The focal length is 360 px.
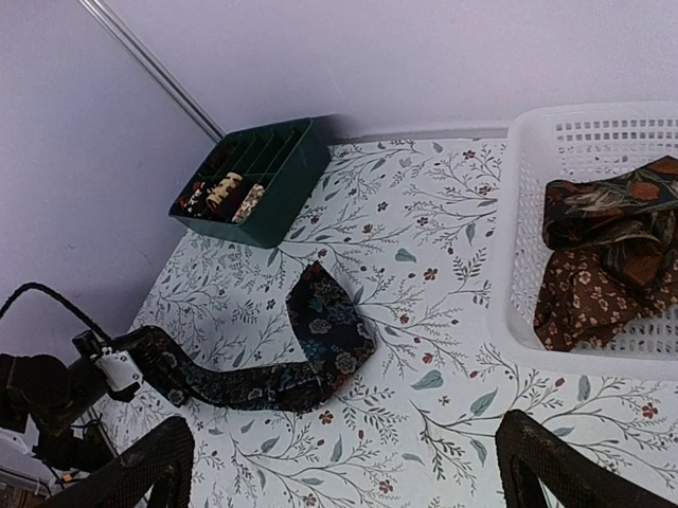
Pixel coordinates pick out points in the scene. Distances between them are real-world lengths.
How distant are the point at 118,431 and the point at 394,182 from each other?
666 millimetres

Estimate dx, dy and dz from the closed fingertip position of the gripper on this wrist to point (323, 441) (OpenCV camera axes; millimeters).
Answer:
(-20, 153, 260)

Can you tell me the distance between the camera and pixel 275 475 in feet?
1.16

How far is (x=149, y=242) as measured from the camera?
2.588 ft

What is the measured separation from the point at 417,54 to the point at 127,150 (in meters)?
0.65

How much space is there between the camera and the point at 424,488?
10.89 inches

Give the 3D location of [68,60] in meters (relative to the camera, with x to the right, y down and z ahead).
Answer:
(-0.588, -0.412, 0.550)

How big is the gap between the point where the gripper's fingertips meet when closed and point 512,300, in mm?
198

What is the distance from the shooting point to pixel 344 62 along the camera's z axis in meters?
0.52

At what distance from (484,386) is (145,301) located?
711 millimetres

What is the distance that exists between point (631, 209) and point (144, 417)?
0.74 m

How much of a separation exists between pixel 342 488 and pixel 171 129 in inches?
32.46

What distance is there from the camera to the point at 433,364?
1.132ft

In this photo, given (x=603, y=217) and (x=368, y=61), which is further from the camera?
(x=368, y=61)

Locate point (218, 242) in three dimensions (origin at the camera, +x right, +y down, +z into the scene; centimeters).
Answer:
(-23.9, -1.7, 68.3)

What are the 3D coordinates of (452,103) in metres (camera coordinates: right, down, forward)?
(0.169, -0.224, 0.497)

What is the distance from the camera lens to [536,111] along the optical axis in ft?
1.03

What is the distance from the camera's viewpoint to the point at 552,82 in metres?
0.38

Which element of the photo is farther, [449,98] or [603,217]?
[449,98]

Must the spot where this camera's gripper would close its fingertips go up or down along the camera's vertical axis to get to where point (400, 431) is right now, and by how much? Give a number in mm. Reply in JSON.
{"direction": "down", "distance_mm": 124}

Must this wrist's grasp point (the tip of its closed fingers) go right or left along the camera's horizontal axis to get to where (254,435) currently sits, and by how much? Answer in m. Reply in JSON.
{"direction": "left", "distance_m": 0.108}

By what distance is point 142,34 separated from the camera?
0.62 meters

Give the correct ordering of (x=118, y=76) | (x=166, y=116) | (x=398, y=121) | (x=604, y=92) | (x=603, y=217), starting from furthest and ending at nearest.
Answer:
(x=166, y=116) > (x=118, y=76) > (x=398, y=121) > (x=604, y=92) > (x=603, y=217)

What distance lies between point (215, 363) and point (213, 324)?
74 mm

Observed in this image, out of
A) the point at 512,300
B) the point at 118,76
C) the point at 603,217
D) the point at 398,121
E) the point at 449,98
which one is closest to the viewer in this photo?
the point at 512,300

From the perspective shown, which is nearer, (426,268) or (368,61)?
(426,268)

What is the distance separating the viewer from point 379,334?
1.300 ft
